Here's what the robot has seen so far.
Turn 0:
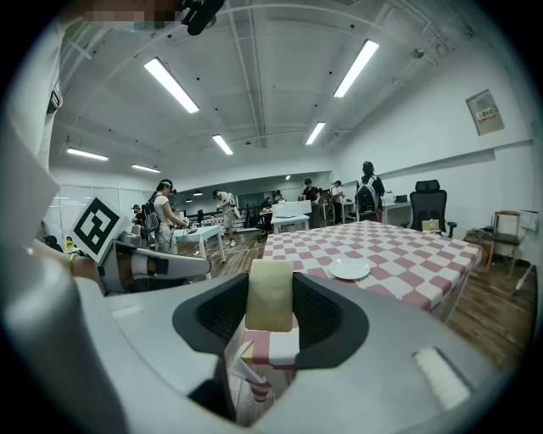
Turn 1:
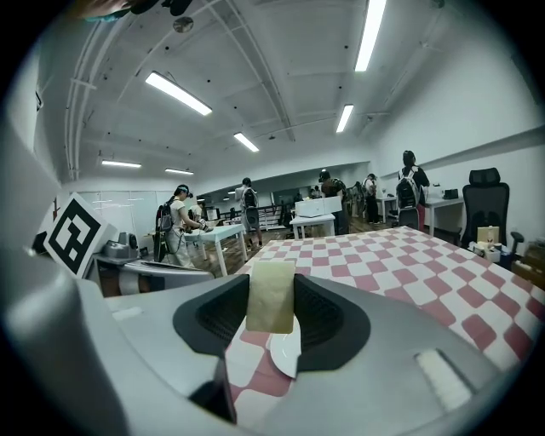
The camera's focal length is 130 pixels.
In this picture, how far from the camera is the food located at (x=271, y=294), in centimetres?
roughly 9 centimetres
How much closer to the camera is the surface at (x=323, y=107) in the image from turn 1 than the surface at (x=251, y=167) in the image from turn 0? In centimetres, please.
212 centimetres
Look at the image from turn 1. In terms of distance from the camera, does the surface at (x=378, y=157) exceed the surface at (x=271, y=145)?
nope
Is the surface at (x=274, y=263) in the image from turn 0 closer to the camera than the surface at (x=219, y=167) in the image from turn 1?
yep
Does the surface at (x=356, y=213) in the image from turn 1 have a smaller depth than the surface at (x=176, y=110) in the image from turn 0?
nope
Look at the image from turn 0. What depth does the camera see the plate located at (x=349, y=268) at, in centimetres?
roughly 42 centimetres
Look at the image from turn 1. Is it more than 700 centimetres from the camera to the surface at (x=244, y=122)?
nope
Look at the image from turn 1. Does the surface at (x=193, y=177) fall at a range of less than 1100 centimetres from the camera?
yep
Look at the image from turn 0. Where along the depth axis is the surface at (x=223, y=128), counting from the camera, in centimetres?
roughly 341 centimetres
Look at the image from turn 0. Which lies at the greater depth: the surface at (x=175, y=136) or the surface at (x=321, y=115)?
the surface at (x=175, y=136)
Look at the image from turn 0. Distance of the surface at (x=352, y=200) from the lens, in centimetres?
roughly 408 centimetres
